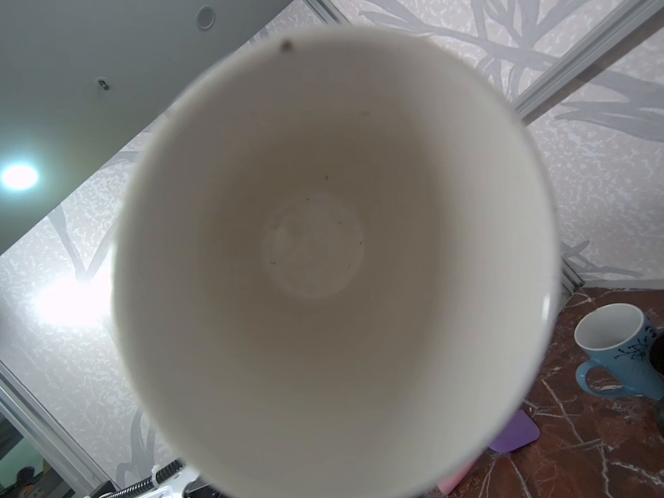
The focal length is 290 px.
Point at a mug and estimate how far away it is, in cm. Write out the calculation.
Position in the image: (616, 333)
Opposite edges: (618, 303), (623, 396)
Span in pixels = √((623 − 618)² + (396 − 303)²) = 93 px
Real span ≈ 12.3 cm
Depth = focal length × real span ÷ span in pixels = 290 × 12.3 ÷ 93 = 38.4 cm
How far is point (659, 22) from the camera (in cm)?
32.5
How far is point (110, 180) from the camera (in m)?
0.63
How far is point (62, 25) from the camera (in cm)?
134.3
